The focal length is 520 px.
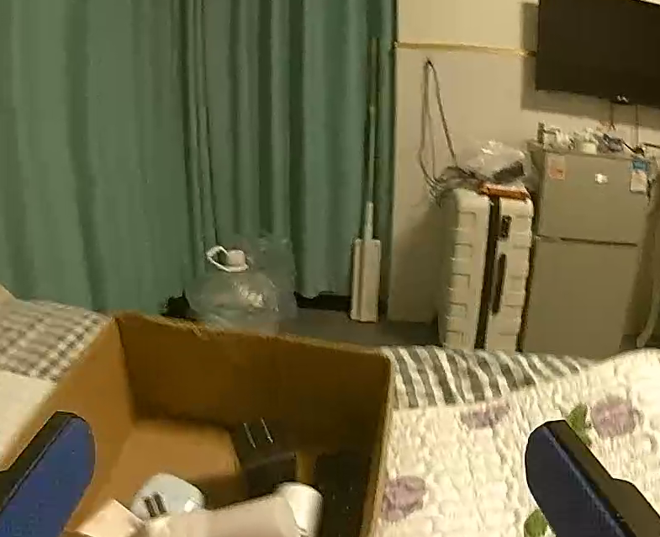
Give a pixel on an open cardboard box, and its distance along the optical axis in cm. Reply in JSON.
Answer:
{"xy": [161, 367], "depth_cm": 39.6}

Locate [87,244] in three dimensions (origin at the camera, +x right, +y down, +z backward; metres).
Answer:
(-0.806, -0.080, -1.598)

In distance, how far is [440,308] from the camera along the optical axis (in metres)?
1.905

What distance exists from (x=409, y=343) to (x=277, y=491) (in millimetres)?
1789

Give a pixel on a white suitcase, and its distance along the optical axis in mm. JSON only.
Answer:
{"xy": [484, 266], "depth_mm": 1684}

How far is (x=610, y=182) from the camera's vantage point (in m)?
1.550

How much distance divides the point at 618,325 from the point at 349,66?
1.465m

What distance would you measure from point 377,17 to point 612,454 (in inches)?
77.44

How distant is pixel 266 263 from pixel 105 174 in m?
0.700

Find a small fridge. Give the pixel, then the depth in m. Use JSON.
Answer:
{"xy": [586, 242], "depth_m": 1.615}

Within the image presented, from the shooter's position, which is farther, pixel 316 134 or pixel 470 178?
pixel 316 134

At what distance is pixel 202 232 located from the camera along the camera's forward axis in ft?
7.615

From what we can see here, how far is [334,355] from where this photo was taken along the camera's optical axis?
14.36 inches

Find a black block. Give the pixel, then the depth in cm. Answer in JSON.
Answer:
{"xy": [263, 449], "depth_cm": 33.1}

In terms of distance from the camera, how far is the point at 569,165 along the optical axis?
1.558m

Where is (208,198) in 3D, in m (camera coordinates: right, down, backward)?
(-0.545, -0.317, -2.286)

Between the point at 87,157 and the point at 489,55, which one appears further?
the point at 489,55

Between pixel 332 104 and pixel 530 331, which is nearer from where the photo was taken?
pixel 530 331

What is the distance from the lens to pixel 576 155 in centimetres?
154.9

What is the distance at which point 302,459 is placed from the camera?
1.293 ft

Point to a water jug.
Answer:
[237,287]

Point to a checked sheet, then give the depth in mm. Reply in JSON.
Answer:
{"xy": [11, 335], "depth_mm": 534}

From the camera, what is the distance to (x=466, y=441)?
0.410 meters
